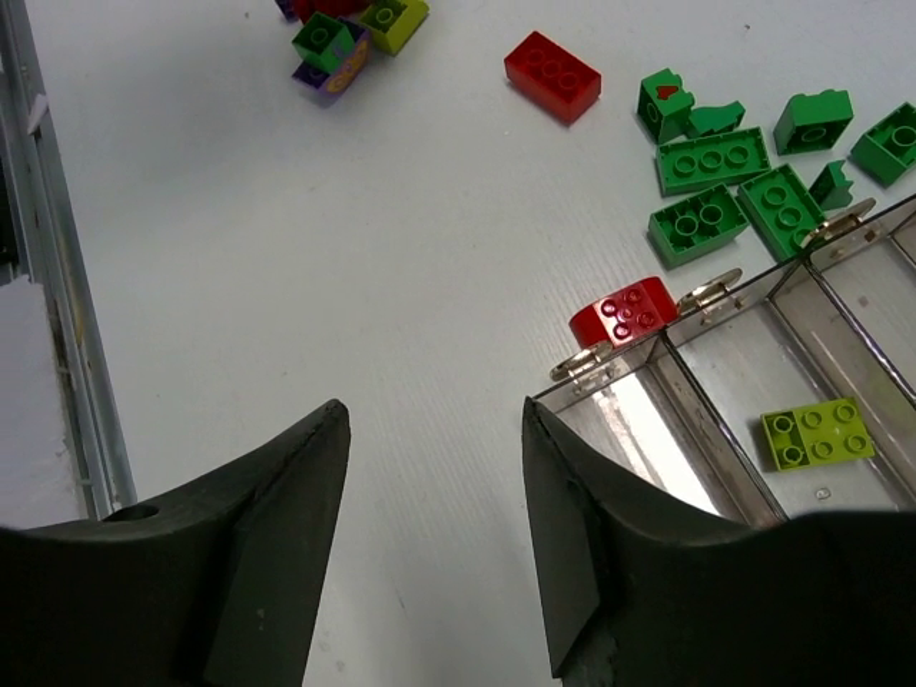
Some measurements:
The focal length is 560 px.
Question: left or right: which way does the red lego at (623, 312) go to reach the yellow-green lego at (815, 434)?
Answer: right

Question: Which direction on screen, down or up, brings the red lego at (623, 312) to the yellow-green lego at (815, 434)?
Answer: down

